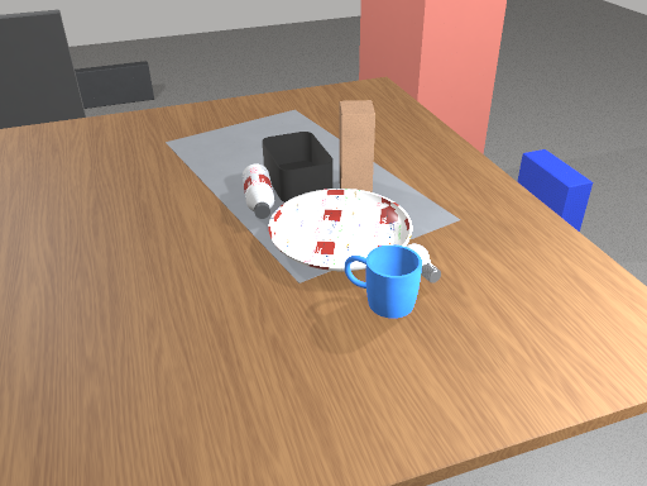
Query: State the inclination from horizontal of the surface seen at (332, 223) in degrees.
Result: 0 degrees
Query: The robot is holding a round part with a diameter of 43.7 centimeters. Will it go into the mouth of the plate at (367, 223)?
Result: No
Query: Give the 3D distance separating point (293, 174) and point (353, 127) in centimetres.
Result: 14.9 centimeters
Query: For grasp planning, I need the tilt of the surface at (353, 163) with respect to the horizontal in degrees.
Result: 90 degrees
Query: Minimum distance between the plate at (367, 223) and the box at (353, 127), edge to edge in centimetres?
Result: 1.6 centimeters
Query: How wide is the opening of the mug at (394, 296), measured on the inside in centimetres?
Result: 7.6 centimeters
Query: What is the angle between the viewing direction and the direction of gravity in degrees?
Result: 55 degrees
